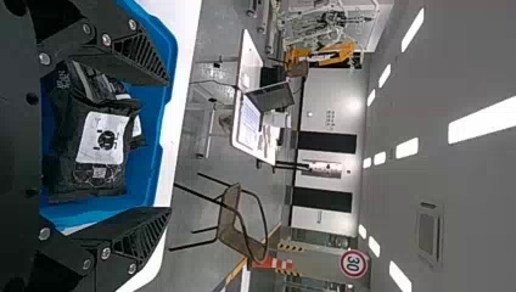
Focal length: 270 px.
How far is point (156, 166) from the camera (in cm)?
46.4
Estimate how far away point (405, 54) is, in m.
5.77
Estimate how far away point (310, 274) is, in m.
7.42
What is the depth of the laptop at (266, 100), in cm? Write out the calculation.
Physical span ~ 34.5 cm
Edges: (238, 136), (282, 81)
Apparent span = sqrt((282 - 238)**2 + (136 - 81)**2) = 70 px
Depth = focal length * physical span / apparent span = 270 * 34.5 / 70 = 133.1 cm
